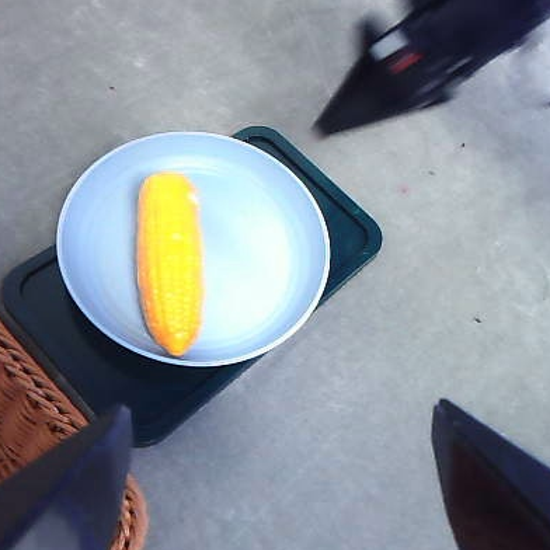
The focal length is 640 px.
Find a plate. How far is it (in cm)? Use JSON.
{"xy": [265, 242], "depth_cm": 51.4}
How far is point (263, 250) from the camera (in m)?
0.510
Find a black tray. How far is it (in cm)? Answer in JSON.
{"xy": [107, 375], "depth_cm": 43.9}
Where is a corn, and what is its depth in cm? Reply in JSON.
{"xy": [169, 235], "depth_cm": 45.4}
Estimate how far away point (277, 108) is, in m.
0.598
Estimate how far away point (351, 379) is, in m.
0.475
